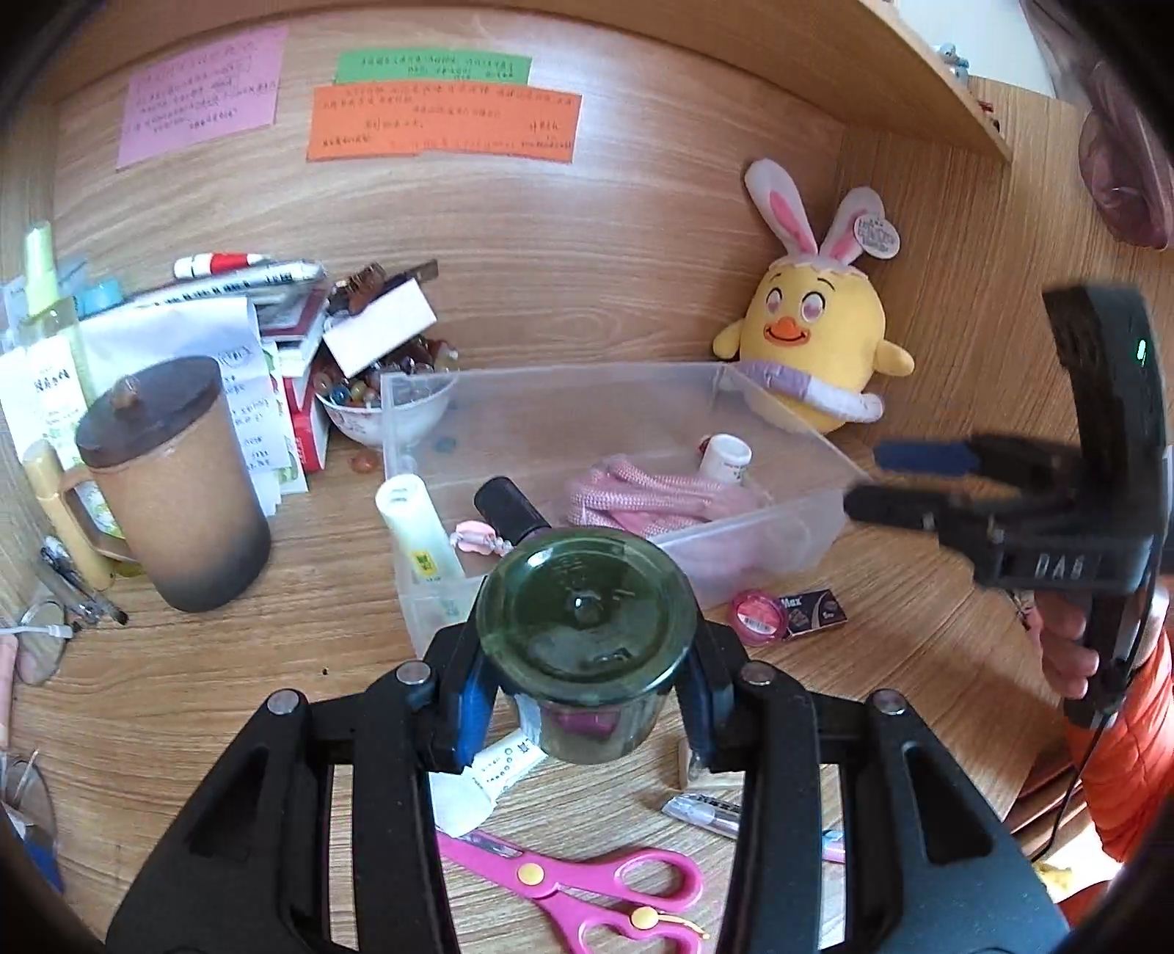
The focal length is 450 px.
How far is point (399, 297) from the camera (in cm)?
25.8
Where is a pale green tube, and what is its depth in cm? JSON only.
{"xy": [414, 525], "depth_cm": 12.2}
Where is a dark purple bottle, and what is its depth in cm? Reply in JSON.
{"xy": [509, 505], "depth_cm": 24.0}
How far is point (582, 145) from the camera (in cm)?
29.8
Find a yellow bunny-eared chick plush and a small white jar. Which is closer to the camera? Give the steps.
Yellow bunny-eared chick plush: at (811, 344), depth: about 35.1 cm
Small white jar: at (723, 456), depth: about 27.2 cm
Comparison: 27.2 < 35.1
Answer: small white jar
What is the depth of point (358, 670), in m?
0.177
